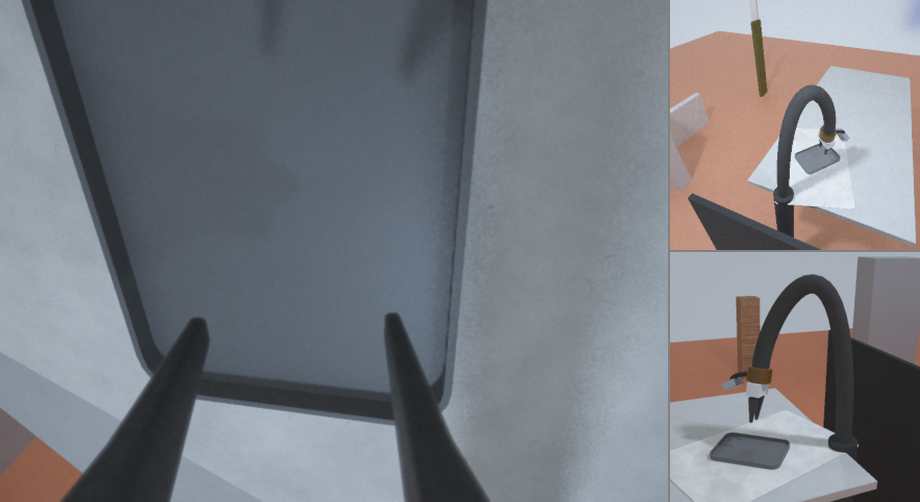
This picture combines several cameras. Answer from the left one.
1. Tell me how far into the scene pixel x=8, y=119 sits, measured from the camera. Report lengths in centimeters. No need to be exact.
Maybe 20 cm.
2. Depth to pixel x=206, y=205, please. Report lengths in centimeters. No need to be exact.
That's 20 cm.
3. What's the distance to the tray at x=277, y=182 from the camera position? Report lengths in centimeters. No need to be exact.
Maybe 18 cm.
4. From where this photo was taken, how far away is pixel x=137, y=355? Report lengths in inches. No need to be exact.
I'd estimate 9 in.
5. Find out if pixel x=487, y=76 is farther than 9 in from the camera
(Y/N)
N
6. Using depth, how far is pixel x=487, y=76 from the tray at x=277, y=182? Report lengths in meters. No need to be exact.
Estimated: 0.08 m.
